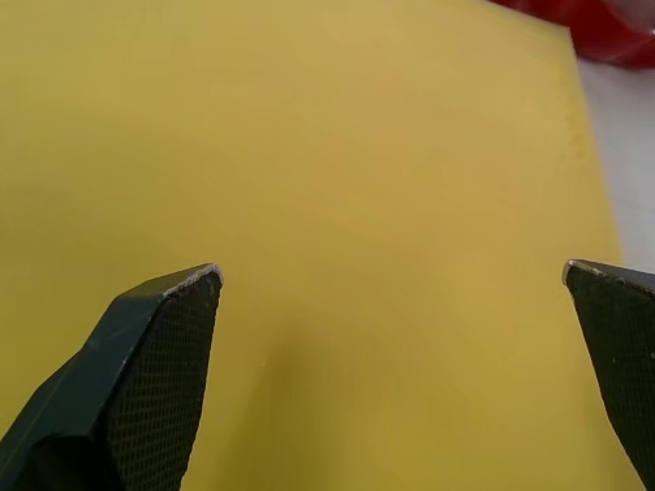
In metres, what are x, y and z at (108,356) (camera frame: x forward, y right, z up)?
(0.064, -0.027, -0.014)

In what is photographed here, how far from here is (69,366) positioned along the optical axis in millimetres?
64

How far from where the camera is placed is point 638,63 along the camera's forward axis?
34.6 cm

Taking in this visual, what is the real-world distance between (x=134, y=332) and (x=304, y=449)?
55mm

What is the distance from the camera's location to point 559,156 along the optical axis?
23.0 cm

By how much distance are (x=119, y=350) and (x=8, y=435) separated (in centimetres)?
1.4

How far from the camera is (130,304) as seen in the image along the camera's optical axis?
7.4 centimetres

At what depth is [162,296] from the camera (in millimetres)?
76

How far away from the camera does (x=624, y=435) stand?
7.9 centimetres

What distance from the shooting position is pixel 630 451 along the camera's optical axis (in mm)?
77

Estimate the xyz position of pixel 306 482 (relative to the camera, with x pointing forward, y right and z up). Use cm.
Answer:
(10.5, -0.4, -4.8)

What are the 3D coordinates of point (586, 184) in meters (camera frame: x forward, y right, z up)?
(0.221, 0.115, 0.027)

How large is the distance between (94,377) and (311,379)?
0.063 m

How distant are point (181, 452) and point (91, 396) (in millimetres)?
24

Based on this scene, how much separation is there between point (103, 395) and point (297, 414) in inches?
2.33

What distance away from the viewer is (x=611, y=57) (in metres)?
0.343

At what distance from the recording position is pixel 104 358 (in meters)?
0.064
